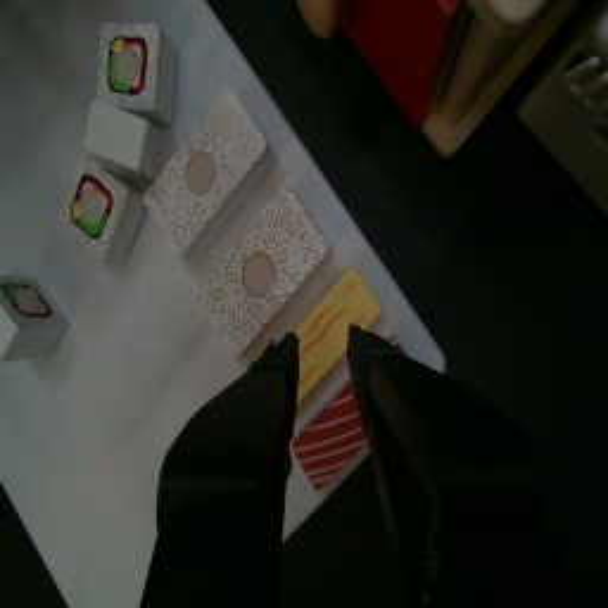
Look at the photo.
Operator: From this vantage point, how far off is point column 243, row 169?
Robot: 21.1 centimeters
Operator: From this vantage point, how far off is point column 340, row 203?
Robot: 22.1 centimeters
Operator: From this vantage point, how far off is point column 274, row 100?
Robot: 23.4 centimeters
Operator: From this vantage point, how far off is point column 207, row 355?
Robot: 23.4 centimeters
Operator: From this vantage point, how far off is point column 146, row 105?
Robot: 22.4 centimeters
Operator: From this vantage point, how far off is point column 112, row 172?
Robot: 22.6 centimeters
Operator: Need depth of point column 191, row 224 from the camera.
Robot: 21.8 centimeters
